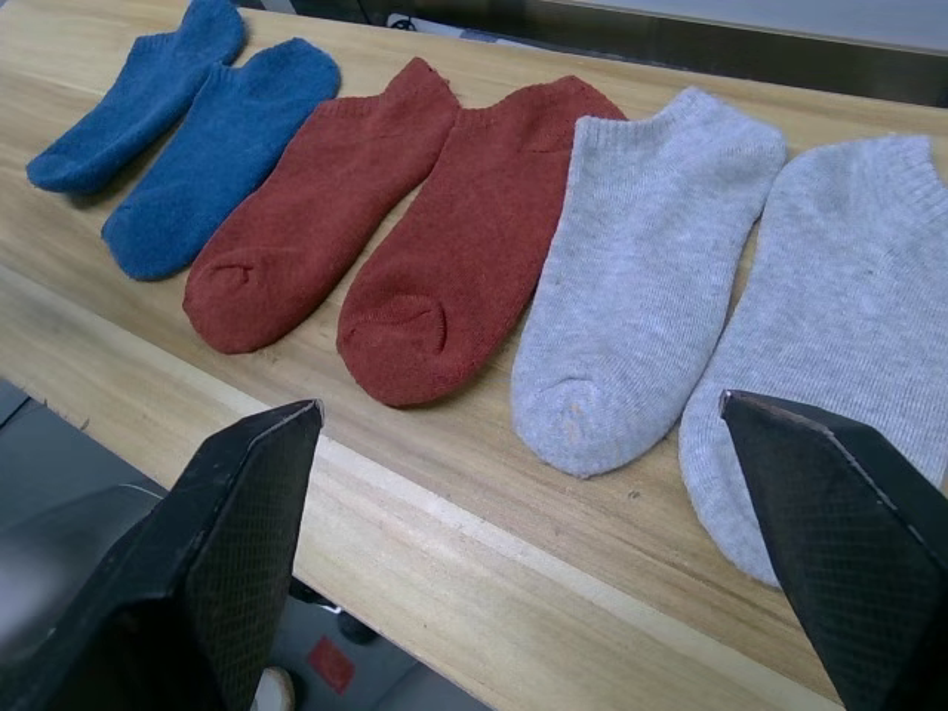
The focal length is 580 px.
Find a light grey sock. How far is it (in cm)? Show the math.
Location: (667, 191)
Edges: (550, 250), (723, 315)
Span in the image = sqrt((723 - 550)**2 + (315 - 250)**2) = 185 px
Physical span ~ 7.4 cm
Distance = focal length * physical span / span in the image = 580 * 7.4 / 185 = 23.2 cm
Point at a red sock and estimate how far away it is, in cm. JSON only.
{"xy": [442, 289], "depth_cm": 25.0}
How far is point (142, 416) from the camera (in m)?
0.28
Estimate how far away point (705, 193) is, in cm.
23.9
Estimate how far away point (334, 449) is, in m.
0.24
